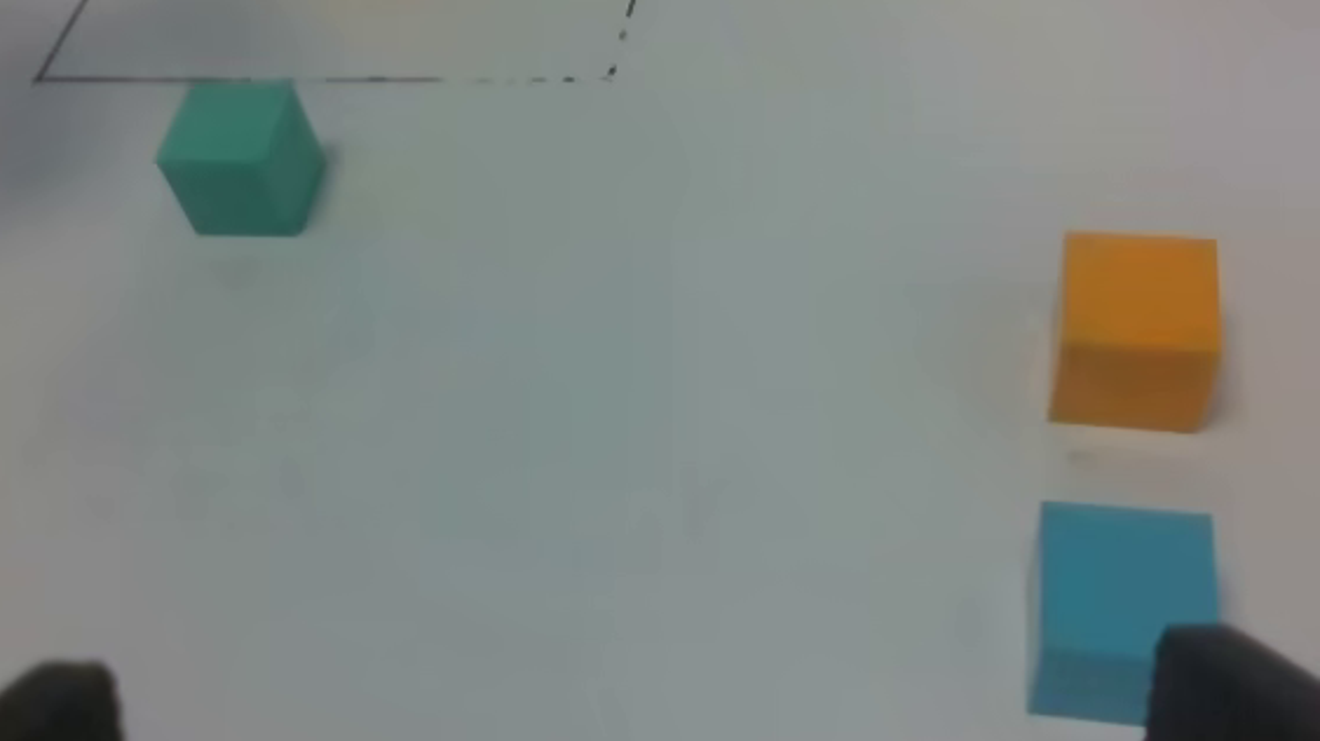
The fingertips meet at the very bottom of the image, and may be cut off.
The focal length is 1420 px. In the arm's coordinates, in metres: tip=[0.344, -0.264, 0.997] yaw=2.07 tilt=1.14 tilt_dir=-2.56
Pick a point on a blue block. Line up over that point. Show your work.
Blue block: at (1124, 573)
Where the gripper would land: below the image
Gap right in the image ≈ 0.099 m
Gap up in the image ≈ 0.125 m
Image right, in the arm's axes = (cos(yaw), sin(yaw)) = (cos(2.07), sin(2.07)) = (-0.479, 0.878)
Image up, in the arm's axes = (-sin(yaw), cos(yaw)) = (-0.878, -0.479)
Move = gap right · image right + gap up · image up = 0.099 · (-0.479, 0.878) + 0.125 · (-0.878, -0.479) = (-0.157, 0.027) m
Goal = tip + move = (0.344, -0.264) + (-0.157, 0.027) = (0.187, -0.237) m
Length of the move = √((-0.157)² + 0.027²) = 0.159 m
Lined up before moving (within 0.02 m)? 0.159 ≥ 0.02, so no
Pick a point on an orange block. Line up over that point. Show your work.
Orange block: at (1140, 294)
Where the gripper would land: below the image
Gap right in the image ≈ 0.122 m
Gap up in the image ≈ 0.201 m
Image right, in the arm's axes = (cos(yaw), sin(yaw)) = (cos(2.07), sin(2.07)) = (-0.479, 0.878)
Image up, in the arm's axes = (-sin(yaw), cos(yaw)) = (-0.878, -0.479)
Move = gap right · image right + gap up · image up = 0.122 · (-0.479, 0.878) + 0.201 · (-0.878, -0.479) = (-0.235, 0.011) m
Goal = tip + move = (0.344, -0.264) + (-0.235, 0.011) = (0.109, -0.253) m
Length of the move = √((-0.235)² + 0.011²) = 0.235 m
Lined up before moving (within 0.02 m)? 0.235 ≥ 0.02, so no
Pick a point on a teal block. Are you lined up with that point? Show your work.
Teal block: at (237, 158)
Where the gripper would land: below the image
Gap right in the image ≈ -0.134 m
Gap up in the image ≈ 0.300 m
Image right, in the arm's axes = (cos(yaw), sin(yaw)) = (cos(2.07), sin(2.07)) = (-0.479, 0.878)
Image up, in the arm's axes = (-sin(yaw), cos(yaw)) = (-0.878, -0.479)
Move = gap right · image right + gap up · image up = -0.134 · (-0.479, 0.878) + 0.300 · (-0.878, -0.479) = (-0.199, -0.261) m
Goal = tip + move = (0.344, -0.264) + (-0.199, -0.261) = (0.145, -0.525) m
Length of the move = √((-0.199)² + (-0.261)²) = 0.328 m
Lined up (within 0.02 m)? 0.328 ≥ 0.02, so no
